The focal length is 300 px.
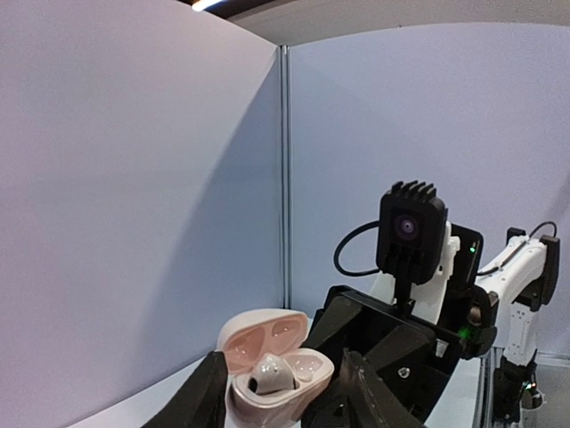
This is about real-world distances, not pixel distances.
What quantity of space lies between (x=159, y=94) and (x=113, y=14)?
0.21 meters

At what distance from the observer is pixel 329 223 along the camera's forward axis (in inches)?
38.54

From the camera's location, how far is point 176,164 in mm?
678

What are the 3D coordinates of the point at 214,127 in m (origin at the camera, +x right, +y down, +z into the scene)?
(-0.178, -0.215, 0.760)

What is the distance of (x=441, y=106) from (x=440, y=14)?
1764 mm

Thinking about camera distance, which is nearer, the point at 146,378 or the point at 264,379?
the point at 264,379

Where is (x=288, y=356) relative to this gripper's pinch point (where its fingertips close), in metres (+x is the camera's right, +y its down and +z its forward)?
(0.002, 0.008, 0.024)

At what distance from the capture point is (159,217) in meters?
0.65

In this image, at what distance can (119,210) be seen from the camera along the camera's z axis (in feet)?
1.85

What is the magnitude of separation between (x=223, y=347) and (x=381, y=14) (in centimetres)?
263.9

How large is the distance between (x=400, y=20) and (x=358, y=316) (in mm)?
2517

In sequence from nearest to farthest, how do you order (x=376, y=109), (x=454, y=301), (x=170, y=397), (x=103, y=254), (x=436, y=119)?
1. (x=454, y=301)
2. (x=103, y=254)
3. (x=170, y=397)
4. (x=436, y=119)
5. (x=376, y=109)

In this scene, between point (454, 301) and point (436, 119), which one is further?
point (436, 119)

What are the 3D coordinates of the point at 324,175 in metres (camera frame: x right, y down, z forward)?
(0.135, -0.110, 0.962)

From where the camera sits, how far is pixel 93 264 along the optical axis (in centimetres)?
52.1

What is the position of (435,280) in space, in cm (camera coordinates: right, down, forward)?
(9.5, 4.4, 16.9)

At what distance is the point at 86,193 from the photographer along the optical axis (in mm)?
500

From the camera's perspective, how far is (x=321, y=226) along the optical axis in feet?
3.27

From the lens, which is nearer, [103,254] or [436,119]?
[103,254]

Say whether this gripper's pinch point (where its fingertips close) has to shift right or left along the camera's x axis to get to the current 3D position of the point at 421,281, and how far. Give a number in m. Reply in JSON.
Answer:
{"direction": "right", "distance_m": 0.077}

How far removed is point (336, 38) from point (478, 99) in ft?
1.56

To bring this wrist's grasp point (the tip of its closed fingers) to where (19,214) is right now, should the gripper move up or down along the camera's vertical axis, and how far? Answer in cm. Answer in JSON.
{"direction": "up", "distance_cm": 4.4}

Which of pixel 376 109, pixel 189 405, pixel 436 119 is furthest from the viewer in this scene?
pixel 376 109

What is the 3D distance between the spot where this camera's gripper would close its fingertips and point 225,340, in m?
0.02

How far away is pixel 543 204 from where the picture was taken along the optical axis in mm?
587

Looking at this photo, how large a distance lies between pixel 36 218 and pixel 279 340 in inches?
20.95

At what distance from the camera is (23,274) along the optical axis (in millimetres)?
397
